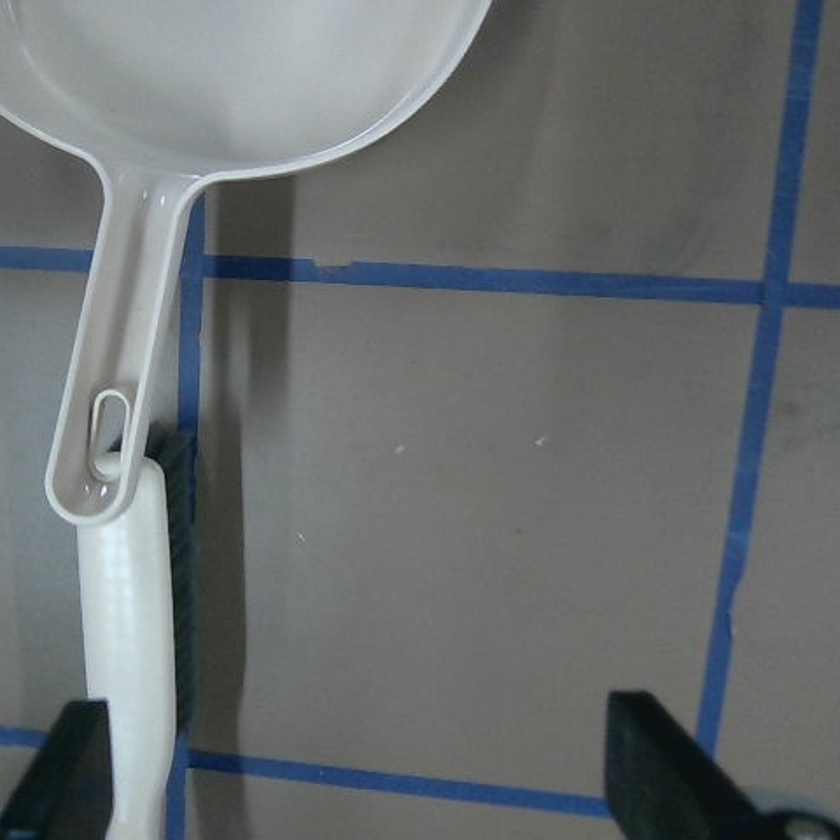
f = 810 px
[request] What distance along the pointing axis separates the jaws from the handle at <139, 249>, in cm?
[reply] 14 centimeters.
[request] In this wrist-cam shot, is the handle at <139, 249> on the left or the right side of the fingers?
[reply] Left.
